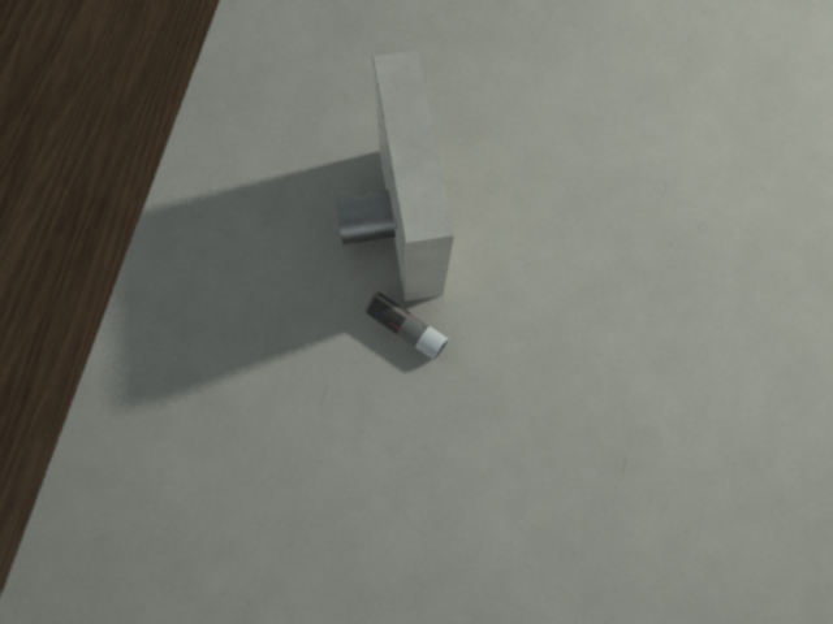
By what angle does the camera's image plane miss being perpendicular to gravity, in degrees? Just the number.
15

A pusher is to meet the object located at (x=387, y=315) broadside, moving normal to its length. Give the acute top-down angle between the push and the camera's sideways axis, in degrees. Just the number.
58

